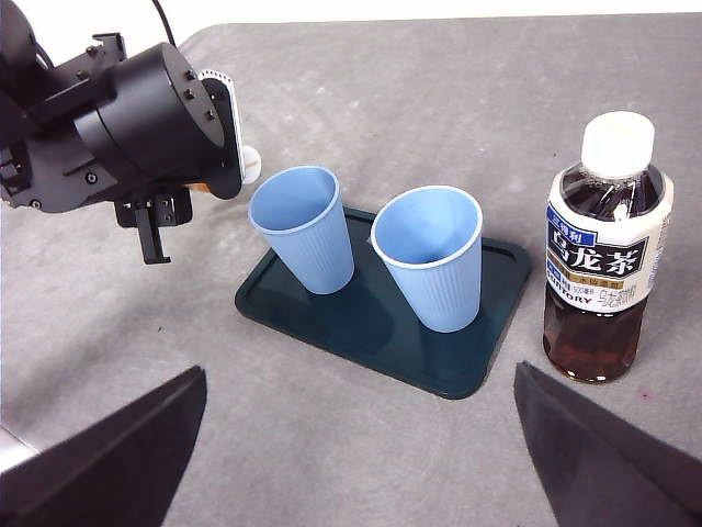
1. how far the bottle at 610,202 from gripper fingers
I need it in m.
Approx. 0.189 m
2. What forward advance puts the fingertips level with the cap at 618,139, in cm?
Approx. 13.7 cm
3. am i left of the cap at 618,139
Yes
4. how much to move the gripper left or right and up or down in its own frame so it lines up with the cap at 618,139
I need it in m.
0.122 m right, 0.041 m up
